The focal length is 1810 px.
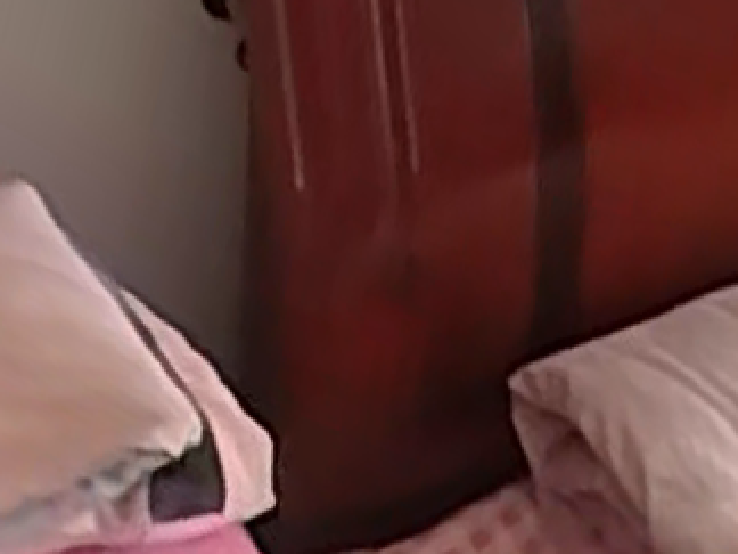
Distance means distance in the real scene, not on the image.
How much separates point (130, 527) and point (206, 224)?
32.7cm

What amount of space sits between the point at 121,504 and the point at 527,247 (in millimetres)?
468

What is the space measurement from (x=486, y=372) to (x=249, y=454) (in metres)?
0.338

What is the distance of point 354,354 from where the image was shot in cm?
118.6

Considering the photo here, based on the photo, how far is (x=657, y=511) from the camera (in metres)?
1.115

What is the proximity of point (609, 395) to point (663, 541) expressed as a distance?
0.101 meters

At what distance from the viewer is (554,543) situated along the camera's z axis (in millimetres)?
1250

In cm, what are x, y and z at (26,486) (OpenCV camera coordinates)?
(-16.3, 10.0, 87.9)

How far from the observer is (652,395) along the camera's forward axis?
3.786ft

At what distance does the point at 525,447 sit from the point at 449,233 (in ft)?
0.532

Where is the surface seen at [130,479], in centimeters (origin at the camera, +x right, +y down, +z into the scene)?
(-11.7, 10.0, 90.1)

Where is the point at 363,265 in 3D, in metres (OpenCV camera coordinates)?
(-0.003, -0.007, 1.155)

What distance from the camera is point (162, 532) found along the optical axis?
3.054 ft

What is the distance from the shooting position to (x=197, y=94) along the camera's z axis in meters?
1.226

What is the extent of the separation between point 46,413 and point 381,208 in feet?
1.013

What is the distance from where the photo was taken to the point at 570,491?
48.59 inches

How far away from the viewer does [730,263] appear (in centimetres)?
149.9

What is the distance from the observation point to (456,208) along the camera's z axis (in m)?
1.274
